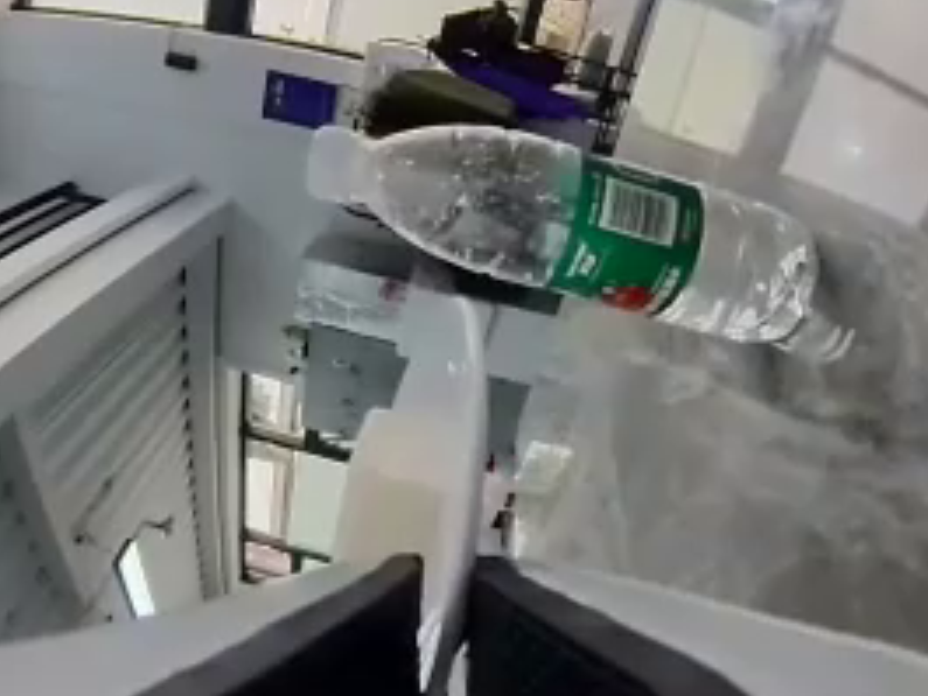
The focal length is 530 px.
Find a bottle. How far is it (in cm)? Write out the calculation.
Location: (509, 204)
Edges: (569, 290), (603, 162)
Size in pixels = √((603 − 569)² + (290 − 162)²) = 132 px
Actual size ≈ 5.5 cm
Distance = focal length × actual size / size in pixels = 530 × 5.5 / 132 = 22.1 cm
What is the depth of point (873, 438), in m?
0.162
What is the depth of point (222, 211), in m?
3.509
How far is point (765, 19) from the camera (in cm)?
29.4
